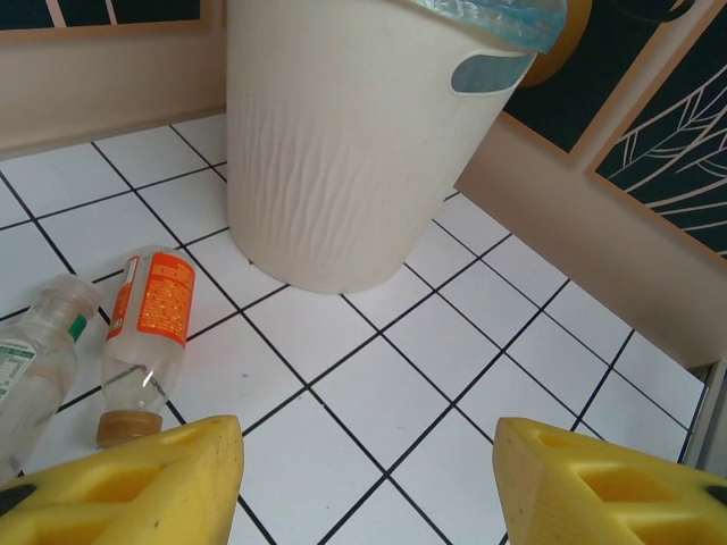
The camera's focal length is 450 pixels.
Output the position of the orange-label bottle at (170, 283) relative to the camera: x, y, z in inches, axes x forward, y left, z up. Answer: (14.3, 6.1, -0.3)
